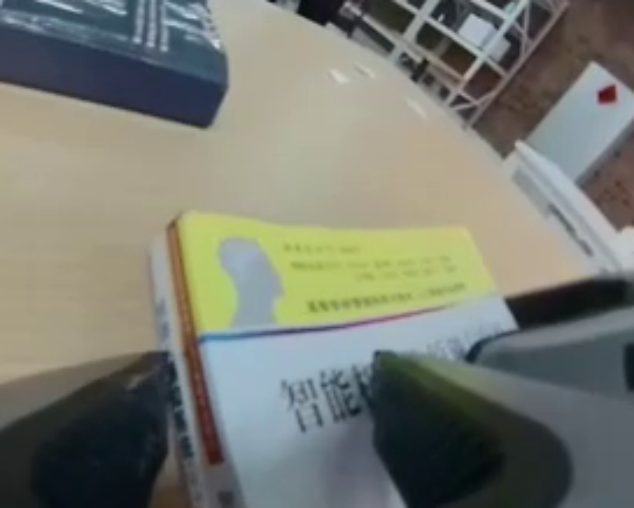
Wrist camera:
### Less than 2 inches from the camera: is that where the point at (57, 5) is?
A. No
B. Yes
A

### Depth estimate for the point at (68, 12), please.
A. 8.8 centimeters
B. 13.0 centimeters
B

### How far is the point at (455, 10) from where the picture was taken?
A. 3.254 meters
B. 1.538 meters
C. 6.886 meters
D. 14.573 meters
A

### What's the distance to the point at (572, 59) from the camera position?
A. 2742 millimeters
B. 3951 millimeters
A

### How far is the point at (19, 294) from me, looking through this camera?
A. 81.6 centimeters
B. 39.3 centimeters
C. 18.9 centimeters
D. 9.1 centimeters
D

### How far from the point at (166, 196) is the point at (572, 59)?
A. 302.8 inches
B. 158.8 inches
B

